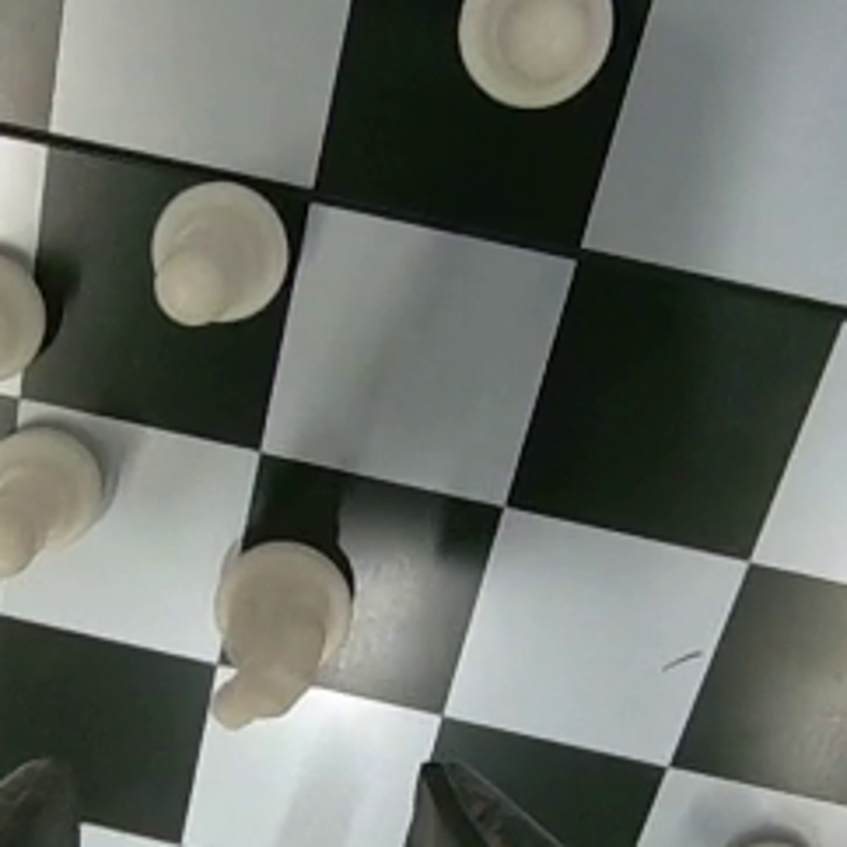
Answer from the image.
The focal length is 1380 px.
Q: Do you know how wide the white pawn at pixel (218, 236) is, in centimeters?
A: 1.6
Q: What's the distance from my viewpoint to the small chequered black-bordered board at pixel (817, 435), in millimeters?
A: 164
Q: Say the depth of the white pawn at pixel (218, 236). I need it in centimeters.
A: 15.6
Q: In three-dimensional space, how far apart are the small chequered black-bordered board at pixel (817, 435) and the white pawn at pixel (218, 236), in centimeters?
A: 7.5
